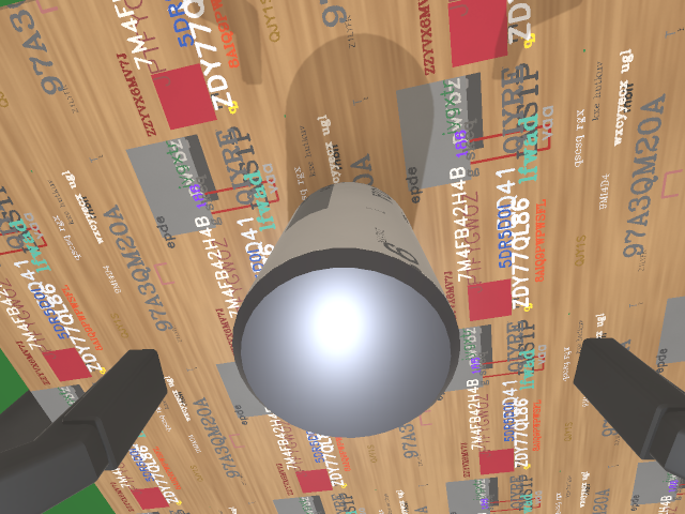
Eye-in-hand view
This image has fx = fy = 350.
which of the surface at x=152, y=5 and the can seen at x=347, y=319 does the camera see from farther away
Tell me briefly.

the surface at x=152, y=5

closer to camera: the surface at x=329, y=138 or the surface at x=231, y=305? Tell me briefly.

Closer: the surface at x=329, y=138

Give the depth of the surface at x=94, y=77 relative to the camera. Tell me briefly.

I'd estimate 18.0 centimeters.

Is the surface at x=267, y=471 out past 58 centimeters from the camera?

No.

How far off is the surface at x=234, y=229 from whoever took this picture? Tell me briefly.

Roughly 21.0 centimeters.

